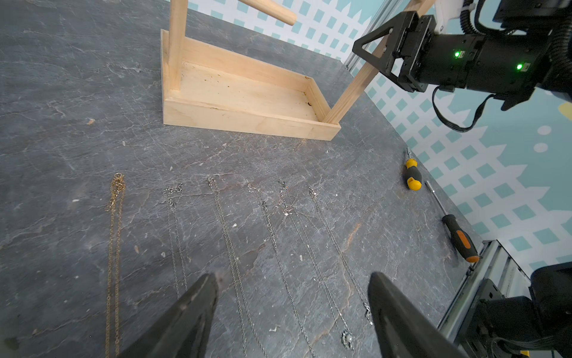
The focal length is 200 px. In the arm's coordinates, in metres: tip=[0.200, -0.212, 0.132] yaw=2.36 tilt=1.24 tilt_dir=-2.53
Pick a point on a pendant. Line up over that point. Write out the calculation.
Pendant: pixel (348, 341)
Where the gripper would land: (227, 322)
Offset right in the picture ≈ 0.135 m
Offset up in the picture ≈ -0.008 m
Picture right, in the arm's axes = (cos(yaw), sin(yaw)) = (cos(2.36), sin(2.36)) = (-0.710, 0.704)
Picture up, in the arm's axes = (-sin(yaw), cos(yaw)) = (-0.704, -0.710)
Move = offset right · picture right + offset up · picture up = 0.135 · (-0.710, 0.704) + (-0.008) · (-0.704, -0.710) = (-0.090, 0.101) m
New position = tip + move = (0.200, -0.212) + (-0.090, 0.101) = (0.110, -0.111) m
Length of the move = √((-0.090)² + 0.101²) = 0.135 m
Lined up already (within 0.02 m)? 0.135 ≥ 0.02, so no
